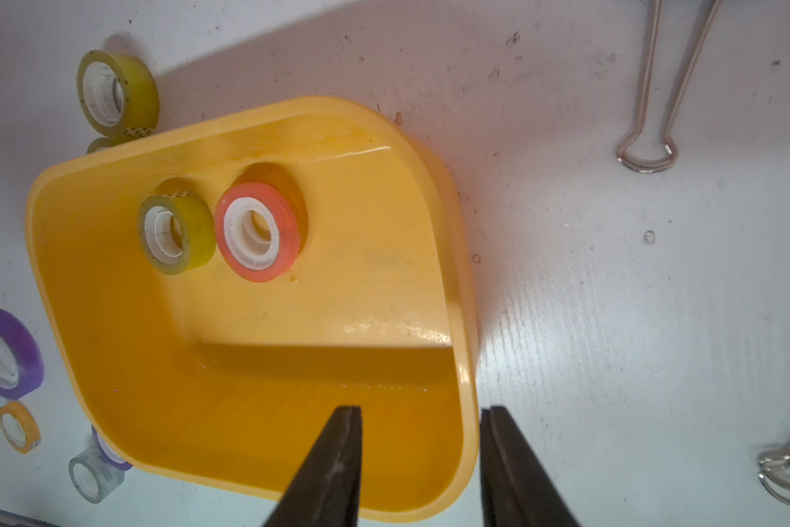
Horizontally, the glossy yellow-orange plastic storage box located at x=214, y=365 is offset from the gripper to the left.
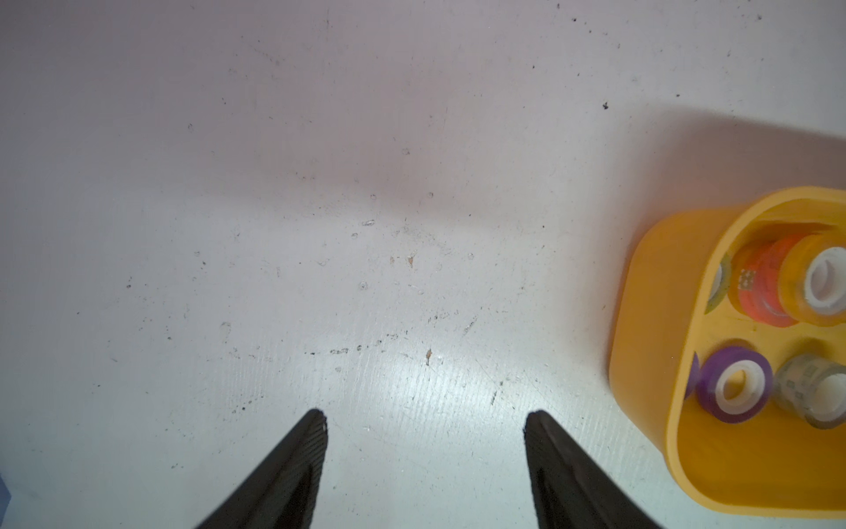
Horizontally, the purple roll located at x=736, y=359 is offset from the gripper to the right.
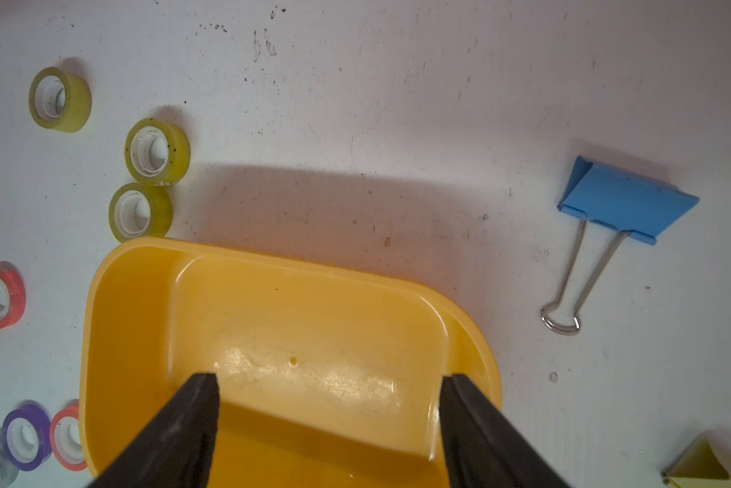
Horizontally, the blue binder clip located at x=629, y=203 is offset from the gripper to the right.
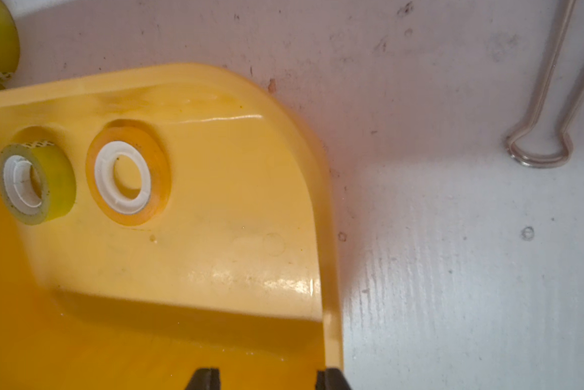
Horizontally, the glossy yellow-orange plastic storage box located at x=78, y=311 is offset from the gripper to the left.
